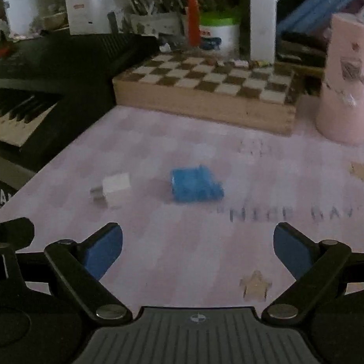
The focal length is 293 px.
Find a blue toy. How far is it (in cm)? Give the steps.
Location: (195, 184)
Endpoints: (171, 185), (220, 182)
Apparent size = sqrt((220 - 171)^2 + (185 - 182)^2) = 49 px
Physical size: about 4.8 cm
Depth = focal length * physical size / apparent size = 293 * 4.8 / 49 = 28.7 cm
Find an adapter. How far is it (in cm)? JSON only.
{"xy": [114, 189], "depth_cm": 27.8}
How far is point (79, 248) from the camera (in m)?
0.092
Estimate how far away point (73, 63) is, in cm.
51.9
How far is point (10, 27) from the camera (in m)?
0.741
